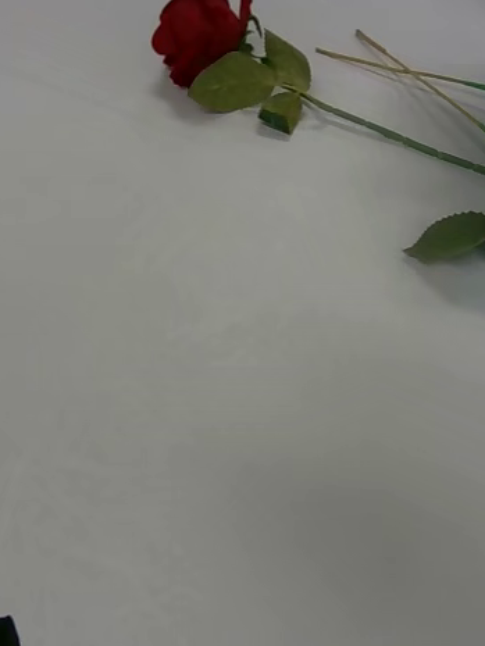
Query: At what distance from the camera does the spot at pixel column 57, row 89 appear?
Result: 18.1 in
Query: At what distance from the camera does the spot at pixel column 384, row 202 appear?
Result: 17.4 in
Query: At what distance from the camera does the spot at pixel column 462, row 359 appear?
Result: 15.3 in
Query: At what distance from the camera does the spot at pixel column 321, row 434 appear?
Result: 14.0 in
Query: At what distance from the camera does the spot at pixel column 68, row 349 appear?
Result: 14.4 in
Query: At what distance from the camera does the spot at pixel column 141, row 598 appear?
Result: 12.0 in
